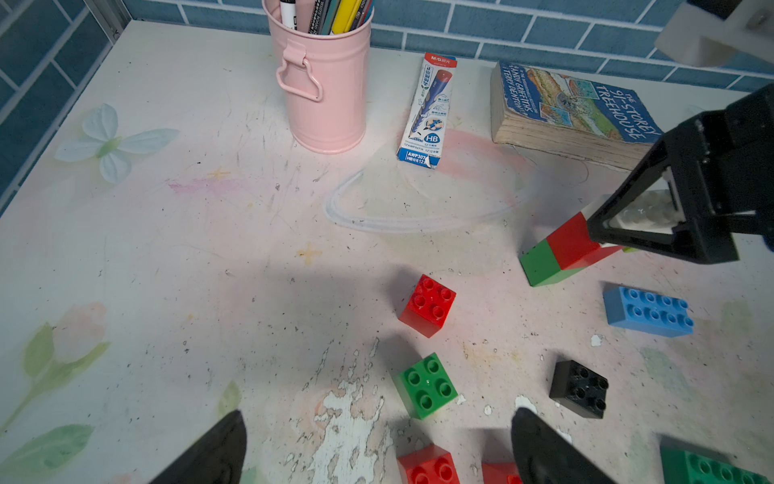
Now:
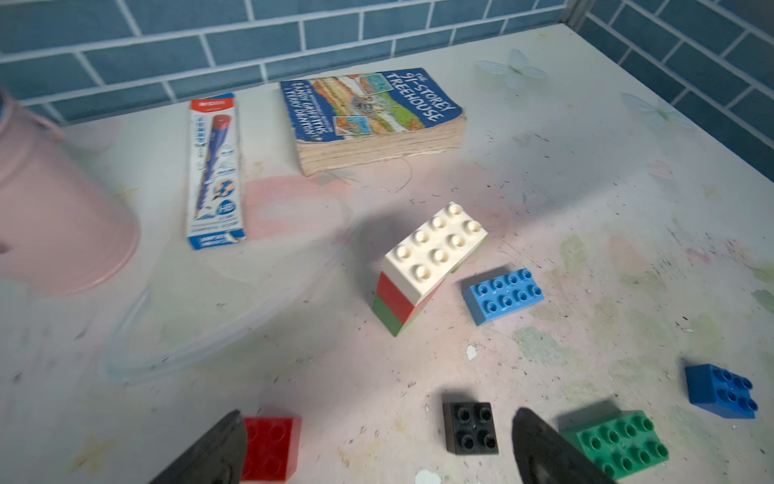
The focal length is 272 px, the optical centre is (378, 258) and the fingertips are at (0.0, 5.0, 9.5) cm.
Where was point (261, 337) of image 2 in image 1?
[427, 240]
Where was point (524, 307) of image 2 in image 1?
[663, 333]
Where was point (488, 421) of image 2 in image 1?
[603, 389]
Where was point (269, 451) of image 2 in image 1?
[440, 303]
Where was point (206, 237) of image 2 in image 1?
[412, 153]
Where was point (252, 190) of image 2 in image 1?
[448, 135]
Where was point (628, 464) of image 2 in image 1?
out of view
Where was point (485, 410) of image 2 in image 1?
[603, 381]
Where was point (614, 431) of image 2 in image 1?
[728, 471]
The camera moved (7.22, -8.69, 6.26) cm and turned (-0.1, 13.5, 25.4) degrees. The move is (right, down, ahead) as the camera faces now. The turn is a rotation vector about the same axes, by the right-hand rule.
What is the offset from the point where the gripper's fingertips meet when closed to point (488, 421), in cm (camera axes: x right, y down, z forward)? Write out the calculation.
Same point in image 1: (603, 389)
Lens distortion: small
With the camera's turn undone = (603, 389) rotated by (0.1, -13.5, -25.4) degrees = (540, 289)
Parallax in y = 289 - 421 = -132 px
Pixels from centre = 289 - 258 = 31 px
Depth = (focal length * move down - pixels from centre * move ahead) / parallax = (272 * (-8.69) - 31 * 6.26) / (-132) = (-2363.68 - 194.06) / (-132) = -2557.74 / (-132) = 19.4 cm
Right of the camera ≈ 7.8 cm
Down from the camera ≈ 10.9 cm
From the fingertips = (right, down, depth) - fingertips = (7.8, 10.9, 19.4) - (0.0, 5.0, 9.5) = (7.8, 5.9, 9.9) cm
If I closed now, would that point be between the fingertips? no
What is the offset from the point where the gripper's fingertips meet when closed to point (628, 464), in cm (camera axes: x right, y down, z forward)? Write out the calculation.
Same point in image 1: out of view, so can't triangulate
Depth ≈ 19.5 cm
Right of the camera ≈ 18.1 cm
Down from the camera ≈ 13.8 cm
From the fingertips = (right, down, depth) - fingertips = (18.1, 13.8, 19.5) - (0.0, 5.0, 9.5) = (18.1, 8.8, 10.0) cm
If I closed now, would that point be between the fingertips? no
